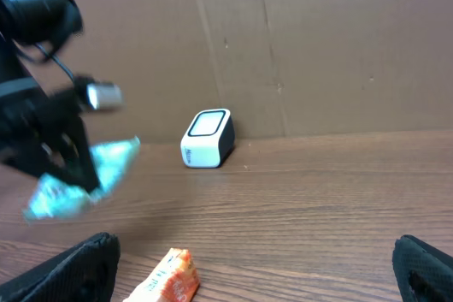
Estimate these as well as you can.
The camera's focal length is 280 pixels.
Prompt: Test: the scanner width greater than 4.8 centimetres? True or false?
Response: true

